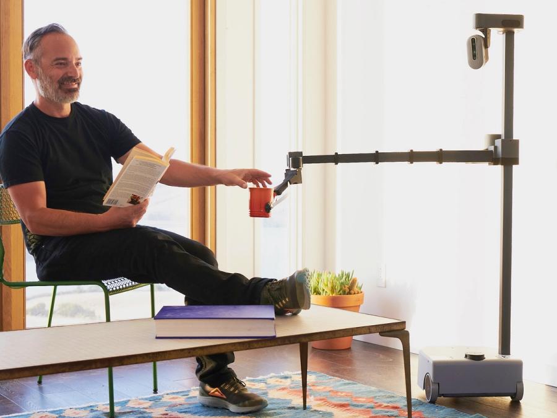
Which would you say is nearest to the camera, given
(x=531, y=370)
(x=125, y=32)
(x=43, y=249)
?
(x=43, y=249)

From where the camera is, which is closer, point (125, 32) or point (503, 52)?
point (503, 52)

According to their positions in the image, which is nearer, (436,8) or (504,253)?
(504,253)

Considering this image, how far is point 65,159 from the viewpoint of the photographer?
226 centimetres

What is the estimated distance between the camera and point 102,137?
95.8 inches

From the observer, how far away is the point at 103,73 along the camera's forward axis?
3357 millimetres

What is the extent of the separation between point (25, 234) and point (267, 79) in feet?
6.24

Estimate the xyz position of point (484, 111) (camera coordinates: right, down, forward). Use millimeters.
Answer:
(853, -402, 2883)

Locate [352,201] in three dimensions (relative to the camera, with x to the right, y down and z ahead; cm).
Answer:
(38, -4, 354)

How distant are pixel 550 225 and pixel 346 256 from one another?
1.20m

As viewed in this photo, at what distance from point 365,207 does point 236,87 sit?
95 cm

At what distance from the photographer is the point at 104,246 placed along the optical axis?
6.69 ft

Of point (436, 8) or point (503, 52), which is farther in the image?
point (436, 8)

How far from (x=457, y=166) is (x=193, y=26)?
156cm

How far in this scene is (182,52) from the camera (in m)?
3.63

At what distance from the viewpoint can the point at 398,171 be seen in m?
3.28

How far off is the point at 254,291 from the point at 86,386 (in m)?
1.14

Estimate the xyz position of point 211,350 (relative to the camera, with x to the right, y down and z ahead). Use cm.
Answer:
(-14, 29, 143)

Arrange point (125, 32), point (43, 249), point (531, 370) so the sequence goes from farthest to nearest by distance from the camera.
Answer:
point (125, 32), point (531, 370), point (43, 249)

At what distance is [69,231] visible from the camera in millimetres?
2066

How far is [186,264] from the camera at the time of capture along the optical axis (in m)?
1.86

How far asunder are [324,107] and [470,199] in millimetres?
1143

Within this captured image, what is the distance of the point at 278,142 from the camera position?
3.82 meters
